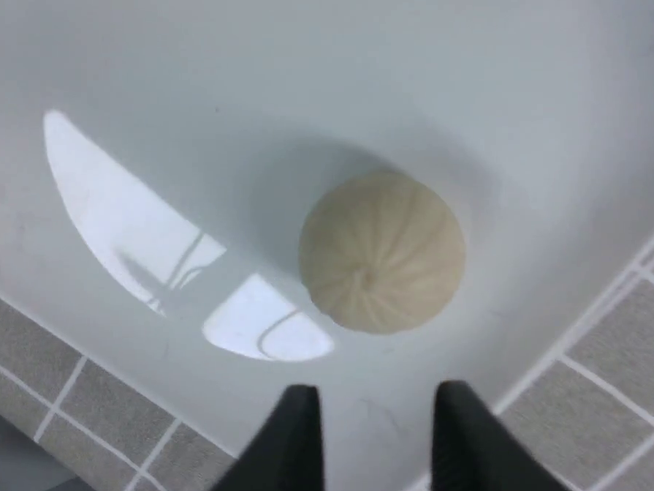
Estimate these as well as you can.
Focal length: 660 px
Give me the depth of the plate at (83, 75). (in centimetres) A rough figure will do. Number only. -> 24
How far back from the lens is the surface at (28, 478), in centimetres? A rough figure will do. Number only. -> 35
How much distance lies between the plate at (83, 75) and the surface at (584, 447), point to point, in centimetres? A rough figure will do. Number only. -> 23
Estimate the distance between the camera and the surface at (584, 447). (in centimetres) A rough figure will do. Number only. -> 24
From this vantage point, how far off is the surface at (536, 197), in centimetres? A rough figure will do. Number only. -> 21
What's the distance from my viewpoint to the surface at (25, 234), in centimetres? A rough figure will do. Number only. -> 27
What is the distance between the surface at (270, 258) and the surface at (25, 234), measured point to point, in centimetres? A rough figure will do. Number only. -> 10
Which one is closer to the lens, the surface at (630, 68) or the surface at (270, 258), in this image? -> surface at (630, 68)
